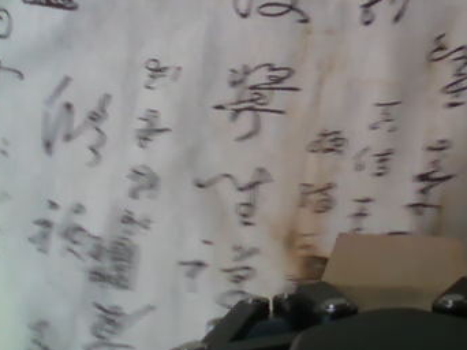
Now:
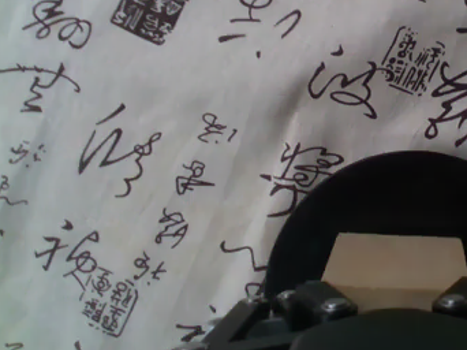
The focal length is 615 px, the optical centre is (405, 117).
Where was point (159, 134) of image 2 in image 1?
out of view
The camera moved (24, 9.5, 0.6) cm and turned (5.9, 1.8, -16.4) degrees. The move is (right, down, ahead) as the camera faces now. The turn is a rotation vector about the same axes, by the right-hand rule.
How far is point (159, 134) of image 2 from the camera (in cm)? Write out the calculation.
In image 1: out of view, so can't triangulate
Depth by eye: about 32.2 cm
